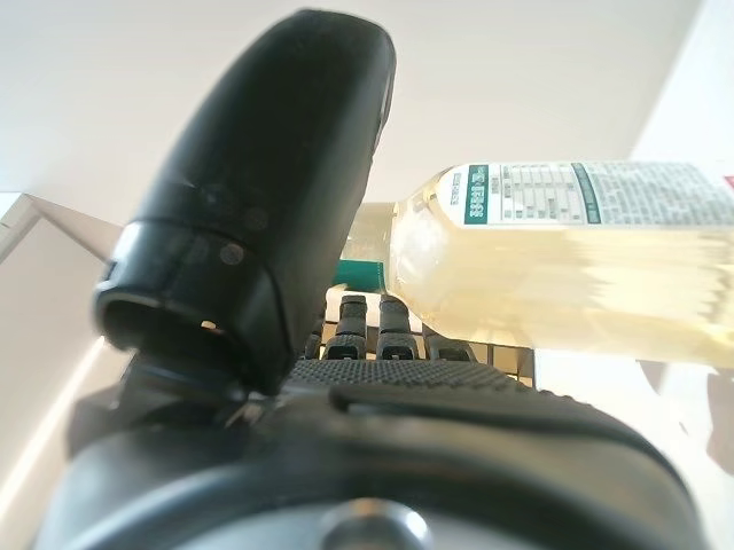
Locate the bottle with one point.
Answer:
[574,262]

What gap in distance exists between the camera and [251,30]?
0.812 ft
